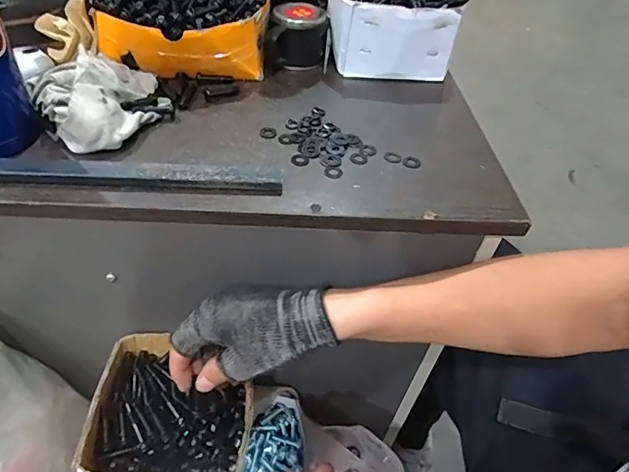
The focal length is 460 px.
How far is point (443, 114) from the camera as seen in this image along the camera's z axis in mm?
474

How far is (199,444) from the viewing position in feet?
1.409

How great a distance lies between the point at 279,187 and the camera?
0.363 meters

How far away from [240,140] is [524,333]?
285 mm

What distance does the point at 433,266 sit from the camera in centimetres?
40.1

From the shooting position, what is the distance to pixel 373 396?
59.3 centimetres

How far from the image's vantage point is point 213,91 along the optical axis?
0.461m

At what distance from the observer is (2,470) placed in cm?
40.2

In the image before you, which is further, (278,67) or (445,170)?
(278,67)

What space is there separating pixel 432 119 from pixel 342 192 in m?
0.159

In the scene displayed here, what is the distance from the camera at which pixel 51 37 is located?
0.440 m

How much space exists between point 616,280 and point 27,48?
564mm

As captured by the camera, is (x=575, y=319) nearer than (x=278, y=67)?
Yes

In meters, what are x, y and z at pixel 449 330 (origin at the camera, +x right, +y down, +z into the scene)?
(0.105, 0.074, 0.370)

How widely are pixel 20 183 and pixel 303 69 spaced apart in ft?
1.042

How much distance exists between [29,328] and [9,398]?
0.071 m

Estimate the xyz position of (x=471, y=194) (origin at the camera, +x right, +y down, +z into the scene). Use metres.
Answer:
(0.130, -0.035, 0.387)

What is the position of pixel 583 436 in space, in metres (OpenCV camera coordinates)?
(0.240, 0.179, 0.432)

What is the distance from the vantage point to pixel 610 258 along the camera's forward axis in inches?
13.81

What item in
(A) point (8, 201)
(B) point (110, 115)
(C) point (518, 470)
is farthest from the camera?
(C) point (518, 470)

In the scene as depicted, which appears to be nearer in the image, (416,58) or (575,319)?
(575,319)

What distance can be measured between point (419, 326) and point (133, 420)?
10.75 inches

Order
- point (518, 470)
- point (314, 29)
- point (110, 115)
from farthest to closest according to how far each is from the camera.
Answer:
point (314, 29), point (518, 470), point (110, 115)
